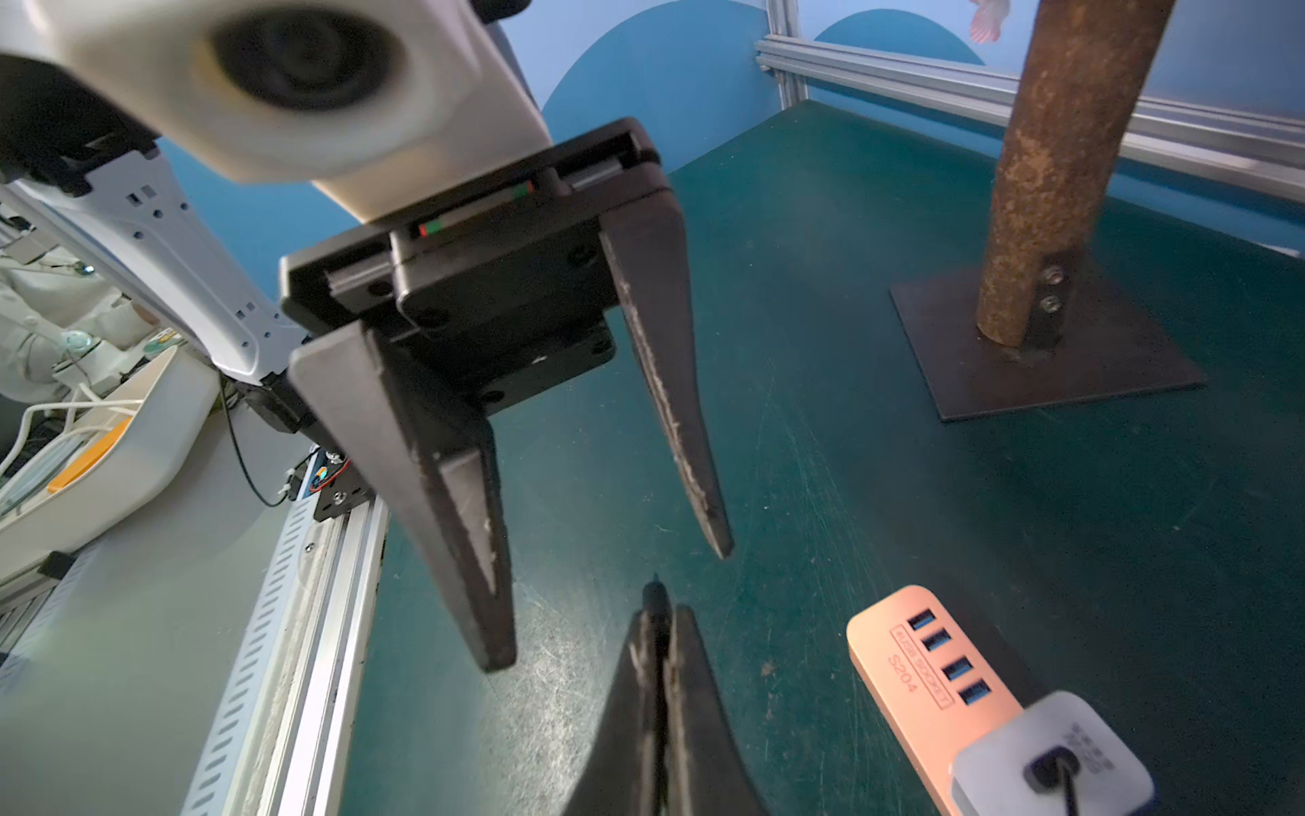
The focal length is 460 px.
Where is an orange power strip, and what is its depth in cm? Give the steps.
Pixel: (940, 692)
Endpoints: (890, 726), (991, 667)
Size in the image = √((991 − 890)² + (726 − 667)²) = 117 px
True size ≈ 5.2 cm
Depth = focal length × true size ÷ size in the image = 460 × 5.2 ÷ 117 = 20.4 cm
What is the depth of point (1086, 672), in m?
0.218
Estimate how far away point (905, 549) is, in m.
0.279
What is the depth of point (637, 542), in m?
0.348
